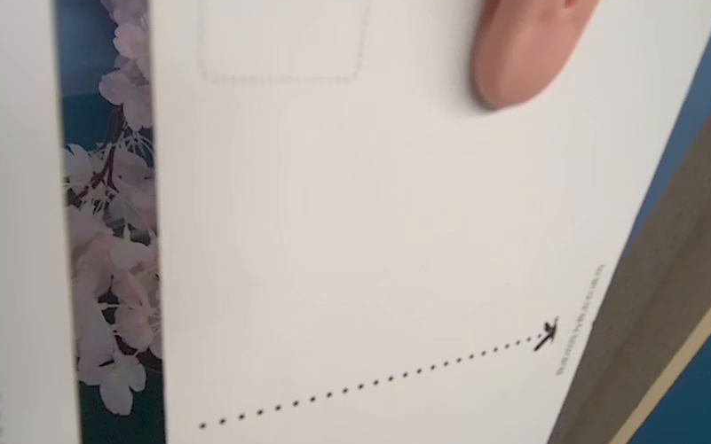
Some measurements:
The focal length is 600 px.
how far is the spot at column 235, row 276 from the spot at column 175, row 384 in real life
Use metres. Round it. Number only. 0.02
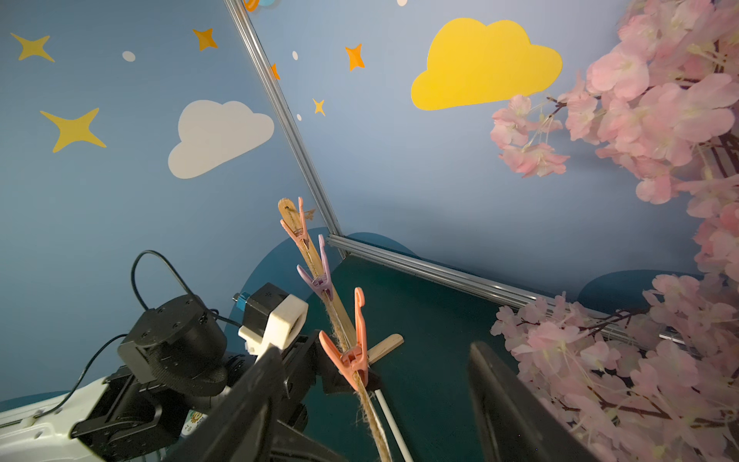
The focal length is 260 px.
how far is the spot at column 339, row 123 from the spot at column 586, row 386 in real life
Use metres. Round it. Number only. 0.68
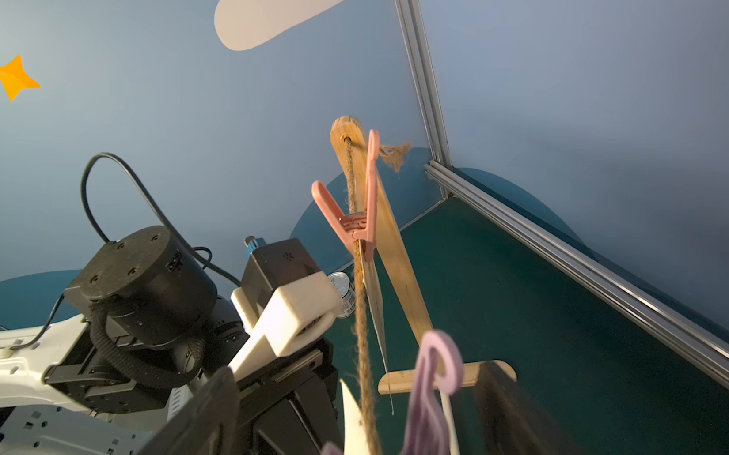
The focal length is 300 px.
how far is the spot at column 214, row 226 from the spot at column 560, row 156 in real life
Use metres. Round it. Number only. 0.65
